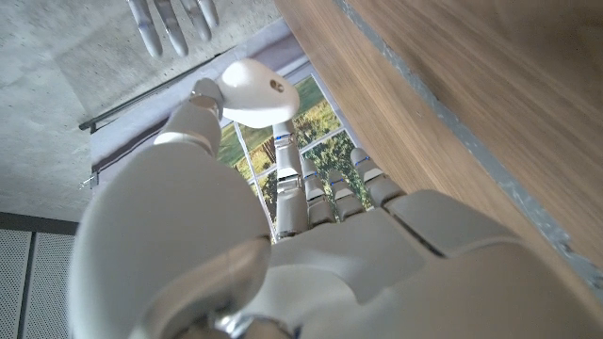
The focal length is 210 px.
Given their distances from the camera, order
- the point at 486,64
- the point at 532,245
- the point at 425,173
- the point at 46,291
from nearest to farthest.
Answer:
the point at 486,64 → the point at 532,245 → the point at 425,173 → the point at 46,291

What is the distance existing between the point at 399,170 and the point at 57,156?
1.277 metres

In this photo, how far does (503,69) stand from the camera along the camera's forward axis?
0.457 ft

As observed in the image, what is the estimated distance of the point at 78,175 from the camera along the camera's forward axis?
3.232ft

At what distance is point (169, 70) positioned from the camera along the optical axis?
774 millimetres

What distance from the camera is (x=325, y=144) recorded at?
0.526 metres

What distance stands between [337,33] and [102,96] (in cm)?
87.0

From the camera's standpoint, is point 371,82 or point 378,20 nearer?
point 378,20

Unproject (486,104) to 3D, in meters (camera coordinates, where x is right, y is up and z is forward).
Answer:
(0.145, 0.050, 0.160)

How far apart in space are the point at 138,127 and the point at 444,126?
89.5 centimetres

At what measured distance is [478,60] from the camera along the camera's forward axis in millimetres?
152

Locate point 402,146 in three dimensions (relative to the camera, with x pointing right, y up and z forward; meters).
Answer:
(0.159, 0.040, 0.314)

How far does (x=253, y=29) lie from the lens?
0.766 metres

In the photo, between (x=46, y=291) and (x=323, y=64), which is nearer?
(x=323, y=64)

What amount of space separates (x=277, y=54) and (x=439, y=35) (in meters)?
0.584

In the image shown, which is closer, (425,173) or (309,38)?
(425,173)

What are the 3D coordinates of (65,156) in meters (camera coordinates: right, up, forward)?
(-0.975, 0.072, 0.885)

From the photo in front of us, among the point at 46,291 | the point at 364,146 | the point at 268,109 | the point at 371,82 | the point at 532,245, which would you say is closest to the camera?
the point at 268,109

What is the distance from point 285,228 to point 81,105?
3.395 feet

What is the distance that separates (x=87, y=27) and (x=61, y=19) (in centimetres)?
4.8

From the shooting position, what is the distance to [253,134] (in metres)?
0.595

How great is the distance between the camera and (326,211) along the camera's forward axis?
12.8 cm

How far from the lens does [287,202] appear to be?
0.123 meters
